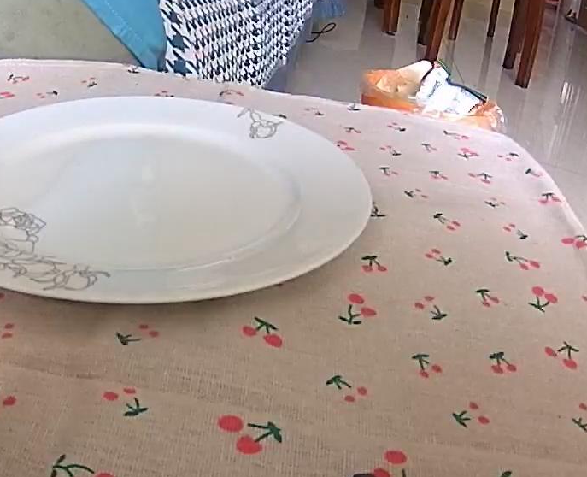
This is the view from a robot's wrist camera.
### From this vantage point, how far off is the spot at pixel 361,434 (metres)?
0.177 metres

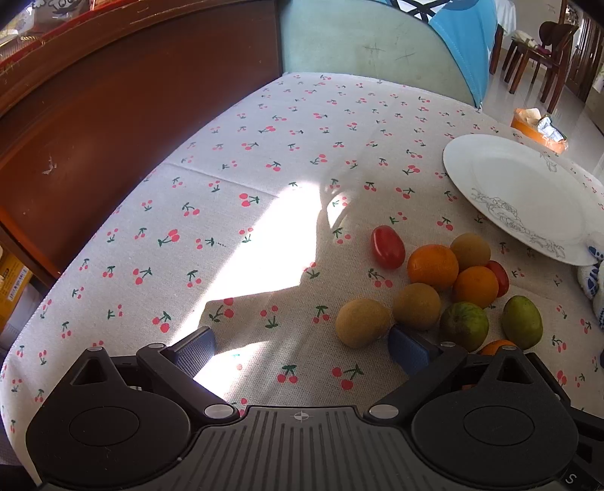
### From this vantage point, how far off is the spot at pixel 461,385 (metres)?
0.082 metres

